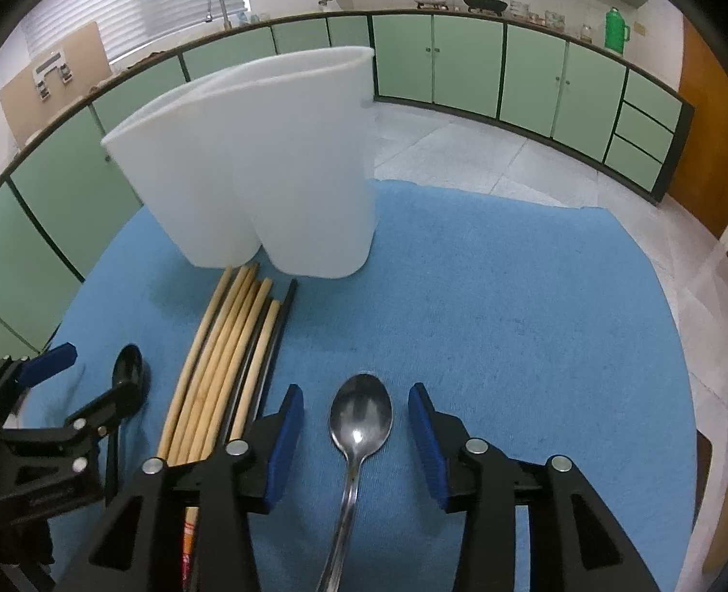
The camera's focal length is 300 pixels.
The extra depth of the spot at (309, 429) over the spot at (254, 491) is 74 mm.
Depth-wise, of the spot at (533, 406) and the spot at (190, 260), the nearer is the spot at (533, 406).
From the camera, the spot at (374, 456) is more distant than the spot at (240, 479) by 60 mm.
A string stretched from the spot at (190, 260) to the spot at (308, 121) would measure 157 mm.
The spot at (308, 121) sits 93 mm from the camera.
